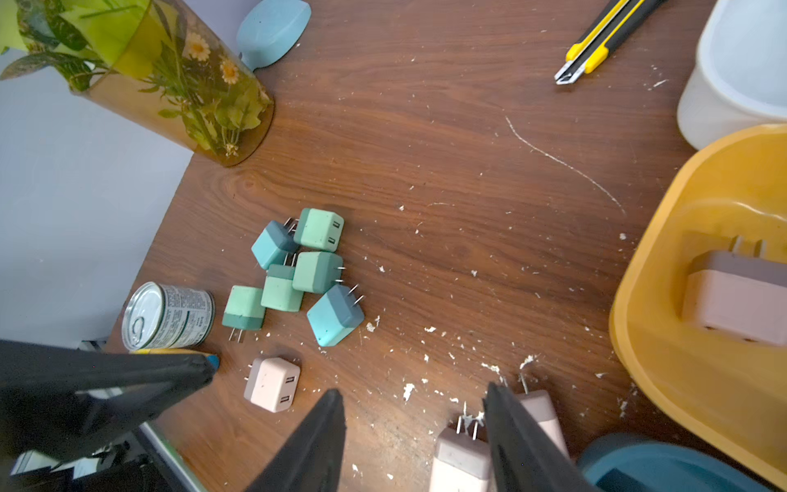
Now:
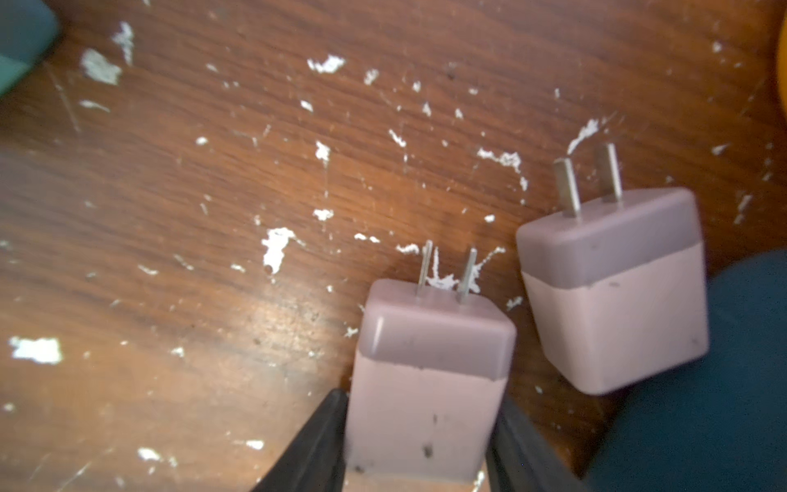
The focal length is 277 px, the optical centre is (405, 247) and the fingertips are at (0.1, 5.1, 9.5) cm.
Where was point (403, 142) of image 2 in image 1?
[453, 357]
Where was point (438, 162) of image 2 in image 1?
[466, 366]
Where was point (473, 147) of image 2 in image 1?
[479, 362]
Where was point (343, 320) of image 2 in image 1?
[427, 426]
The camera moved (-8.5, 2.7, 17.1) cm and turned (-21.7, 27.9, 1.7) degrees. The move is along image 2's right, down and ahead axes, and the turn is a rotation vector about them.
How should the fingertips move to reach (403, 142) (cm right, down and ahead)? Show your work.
In image 1: (453, 357)
Lens distortion: small, but non-square pixels can throw off triangulation
Estimated depth ≈ 9.6 cm
Right of the camera ≈ -0.1 cm
Down from the camera ≈ -3.4 cm
From the fingertips = (right, down, depth) − fingertips = (-0.1, -3.4, 9.6) − (0.1, 5.1, 9.5) = (-0.2, -8.5, 0.1) cm
Is that point where the fingertips would close? no
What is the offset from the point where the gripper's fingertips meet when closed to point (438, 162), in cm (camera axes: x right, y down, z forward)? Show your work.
In image 1: (466, 366)
Lens distortion: small
Corrected for the turn = (466, 366) rotated by (21.7, -27.9, -1.7) degrees = (329, 254)
Shift in x = 329 − 438 = -109 px
Pixels from centre = 329 − 405 = -76 px
Depth = (focal length × move right − pixels from centre × move ahead) ÷ shift = (277 × (-8.5) − (-76) × 17.1) ÷ (-109) = (-2354.5 − (-1299.6)) ÷ (-109) = -1054.9 ÷ (-109) = 9.7 cm
Right of the camera ≈ 1.1 cm
Down from the camera ≈ -2.8 cm
From the fingertips = (right, down, depth) − fingertips = (1.1, -2.8, 9.7) − (0.1, 5.1, 9.5) = (1.0, -7.9, 0.2) cm
Is that point where the fingertips would close? no
